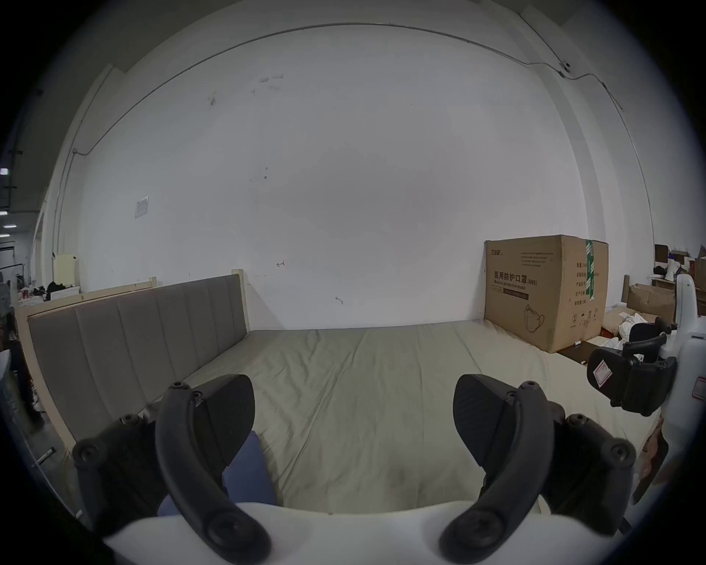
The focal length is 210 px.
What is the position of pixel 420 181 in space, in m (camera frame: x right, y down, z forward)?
(0.399, -0.601, 1.102)

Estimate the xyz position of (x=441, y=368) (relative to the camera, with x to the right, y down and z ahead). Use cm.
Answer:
(31.6, 30.4, 66.5)

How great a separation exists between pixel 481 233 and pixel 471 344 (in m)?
0.715

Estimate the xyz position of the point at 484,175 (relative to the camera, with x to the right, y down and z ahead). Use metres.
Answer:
(0.861, -0.708, 1.076)

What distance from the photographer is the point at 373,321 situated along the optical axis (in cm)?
120.3

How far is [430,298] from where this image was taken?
3.897ft

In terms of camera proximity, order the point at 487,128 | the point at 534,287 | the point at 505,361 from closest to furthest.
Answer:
the point at 505,361
the point at 534,287
the point at 487,128

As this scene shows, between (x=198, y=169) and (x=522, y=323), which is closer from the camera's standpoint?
(x=522, y=323)

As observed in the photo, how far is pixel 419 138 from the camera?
106.3 cm

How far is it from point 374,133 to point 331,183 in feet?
1.407

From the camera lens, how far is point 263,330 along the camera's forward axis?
1177mm

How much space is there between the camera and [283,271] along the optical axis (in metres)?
1.174

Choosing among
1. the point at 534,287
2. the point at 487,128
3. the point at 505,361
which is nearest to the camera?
the point at 505,361

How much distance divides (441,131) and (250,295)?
160.8 centimetres

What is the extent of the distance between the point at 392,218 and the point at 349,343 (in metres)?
0.716

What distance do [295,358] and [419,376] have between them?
0.498 metres

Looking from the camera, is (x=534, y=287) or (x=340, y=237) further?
(x=340, y=237)

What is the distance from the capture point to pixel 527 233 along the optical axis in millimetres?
1107

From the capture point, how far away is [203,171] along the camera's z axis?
1091mm

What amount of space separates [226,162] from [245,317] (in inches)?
41.32

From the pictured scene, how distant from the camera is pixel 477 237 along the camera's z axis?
3.732ft

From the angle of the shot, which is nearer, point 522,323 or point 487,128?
point 522,323

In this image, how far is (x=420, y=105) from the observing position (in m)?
1.027
